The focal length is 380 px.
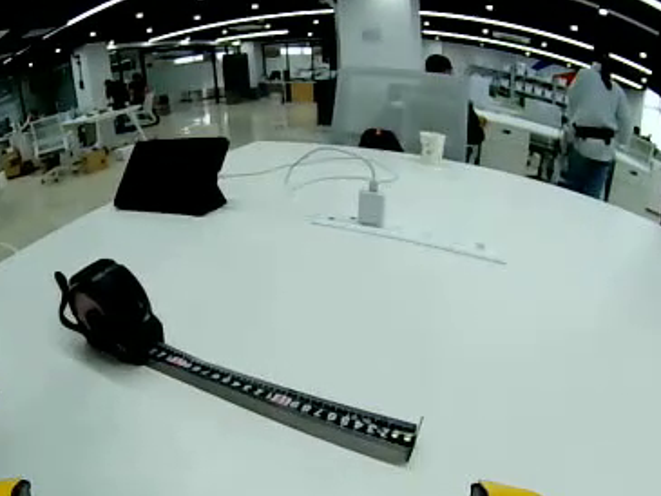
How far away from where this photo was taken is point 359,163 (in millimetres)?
931

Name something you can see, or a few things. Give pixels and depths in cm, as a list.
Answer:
- end hook (401, 444): 22.6 cm

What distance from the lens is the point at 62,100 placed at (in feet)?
15.122

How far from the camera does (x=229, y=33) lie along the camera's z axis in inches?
194.65

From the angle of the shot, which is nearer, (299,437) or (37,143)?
(299,437)

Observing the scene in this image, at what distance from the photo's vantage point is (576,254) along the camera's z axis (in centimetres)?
54.8

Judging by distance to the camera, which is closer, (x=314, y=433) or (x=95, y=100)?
(x=314, y=433)

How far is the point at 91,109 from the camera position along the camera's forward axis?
455.2 cm

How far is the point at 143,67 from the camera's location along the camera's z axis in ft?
15.516

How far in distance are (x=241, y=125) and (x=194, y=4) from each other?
7.716ft

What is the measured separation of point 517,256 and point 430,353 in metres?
0.278

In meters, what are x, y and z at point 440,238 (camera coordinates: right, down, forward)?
(0.164, -0.017, 0.554)

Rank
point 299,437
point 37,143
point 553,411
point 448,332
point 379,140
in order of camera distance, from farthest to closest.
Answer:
point 37,143 > point 379,140 > point 448,332 > point 553,411 > point 299,437

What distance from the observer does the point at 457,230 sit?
584 mm

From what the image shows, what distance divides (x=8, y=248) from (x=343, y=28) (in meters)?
4.493

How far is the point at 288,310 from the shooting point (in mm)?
377

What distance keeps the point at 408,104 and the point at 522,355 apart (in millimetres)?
1014

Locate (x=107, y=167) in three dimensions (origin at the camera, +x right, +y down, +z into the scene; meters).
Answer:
(-2.434, -0.986, 3.729)
